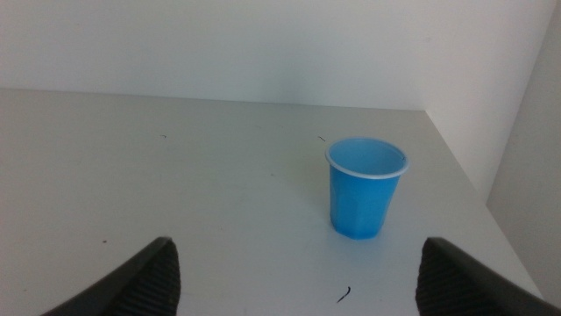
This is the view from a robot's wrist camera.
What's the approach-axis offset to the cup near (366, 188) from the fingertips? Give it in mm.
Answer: 197 mm
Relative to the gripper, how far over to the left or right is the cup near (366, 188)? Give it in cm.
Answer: 6 cm right
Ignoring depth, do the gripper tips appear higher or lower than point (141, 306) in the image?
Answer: higher
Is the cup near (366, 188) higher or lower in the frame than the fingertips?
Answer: higher
